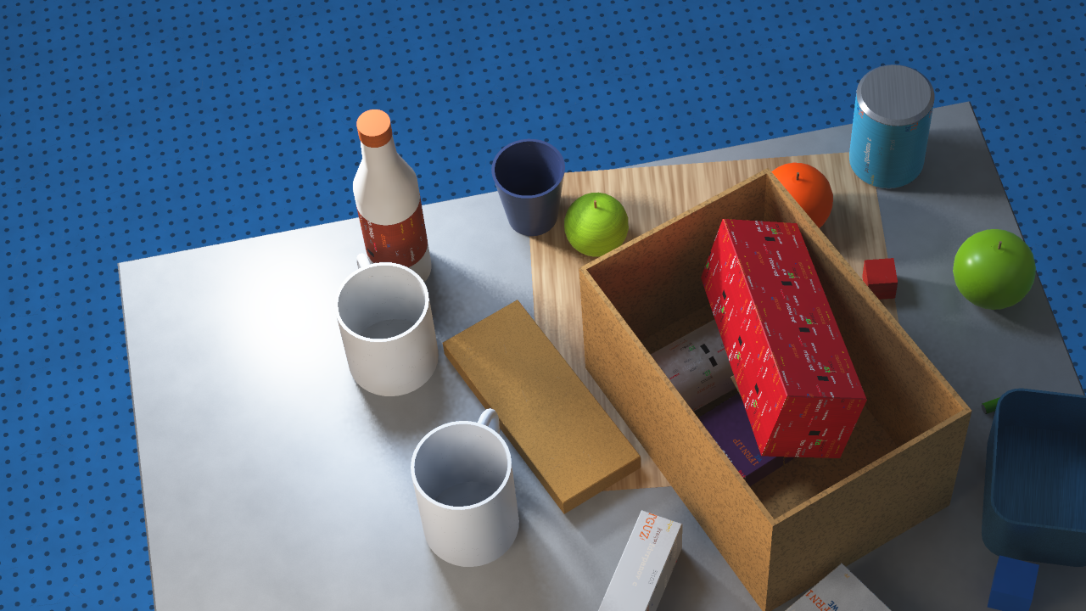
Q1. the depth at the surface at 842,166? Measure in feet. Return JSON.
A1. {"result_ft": 7.0}

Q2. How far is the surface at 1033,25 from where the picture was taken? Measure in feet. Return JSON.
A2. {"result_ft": 10.4}

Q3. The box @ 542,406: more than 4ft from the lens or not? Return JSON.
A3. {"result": true}

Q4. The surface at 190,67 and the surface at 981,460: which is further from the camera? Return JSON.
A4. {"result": "surface at 190,67"}

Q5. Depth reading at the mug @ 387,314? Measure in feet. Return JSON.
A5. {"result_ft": 6.7}

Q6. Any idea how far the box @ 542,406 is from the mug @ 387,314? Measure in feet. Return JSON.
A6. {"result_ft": 0.6}

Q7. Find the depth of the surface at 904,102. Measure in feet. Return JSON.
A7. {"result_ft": 6.7}

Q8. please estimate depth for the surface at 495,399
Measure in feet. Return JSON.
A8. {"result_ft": 6.5}

